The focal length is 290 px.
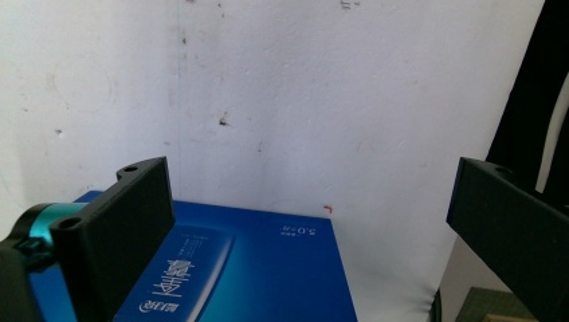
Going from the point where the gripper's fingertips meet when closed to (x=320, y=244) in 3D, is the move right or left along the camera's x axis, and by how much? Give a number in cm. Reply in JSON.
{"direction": "right", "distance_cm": 2.2}

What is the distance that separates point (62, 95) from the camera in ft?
0.854

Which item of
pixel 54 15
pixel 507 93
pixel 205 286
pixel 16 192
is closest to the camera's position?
pixel 205 286

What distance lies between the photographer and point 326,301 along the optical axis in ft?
0.649

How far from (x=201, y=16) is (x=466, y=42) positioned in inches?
8.89

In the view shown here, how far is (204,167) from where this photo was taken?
0.284 meters

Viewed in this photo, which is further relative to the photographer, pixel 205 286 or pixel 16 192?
pixel 16 192

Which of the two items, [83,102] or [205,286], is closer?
[205,286]

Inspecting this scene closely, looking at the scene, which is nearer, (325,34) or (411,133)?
(325,34)

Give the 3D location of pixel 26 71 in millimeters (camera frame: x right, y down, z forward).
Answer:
(-226, -78, 253)

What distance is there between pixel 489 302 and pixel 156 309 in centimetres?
37.5

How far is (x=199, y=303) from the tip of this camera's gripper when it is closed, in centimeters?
12.3

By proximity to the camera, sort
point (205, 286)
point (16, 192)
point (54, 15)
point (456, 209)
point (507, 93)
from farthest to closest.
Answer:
point (16, 192), point (507, 93), point (54, 15), point (205, 286), point (456, 209)

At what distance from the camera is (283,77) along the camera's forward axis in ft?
0.844

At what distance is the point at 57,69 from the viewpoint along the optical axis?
252 millimetres

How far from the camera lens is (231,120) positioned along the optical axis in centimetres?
27.0

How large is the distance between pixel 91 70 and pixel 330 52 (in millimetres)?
209

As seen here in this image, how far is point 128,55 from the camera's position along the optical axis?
0.249m

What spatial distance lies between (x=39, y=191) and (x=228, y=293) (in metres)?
0.238

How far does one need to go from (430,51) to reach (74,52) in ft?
1.006

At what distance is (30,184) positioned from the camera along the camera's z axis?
0.946 ft

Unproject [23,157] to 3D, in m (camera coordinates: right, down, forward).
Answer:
(-0.252, -0.003, 0.279)

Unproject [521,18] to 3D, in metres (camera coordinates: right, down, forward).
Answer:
(0.199, -0.120, 0.243)

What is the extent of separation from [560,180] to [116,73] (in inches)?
17.31

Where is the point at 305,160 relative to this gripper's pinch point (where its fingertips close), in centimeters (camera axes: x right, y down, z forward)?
(1.0, -0.8, 17.0)

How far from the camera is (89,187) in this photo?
29.0 cm

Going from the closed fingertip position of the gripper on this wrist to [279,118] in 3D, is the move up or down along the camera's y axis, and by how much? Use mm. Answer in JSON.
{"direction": "up", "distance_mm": 47}
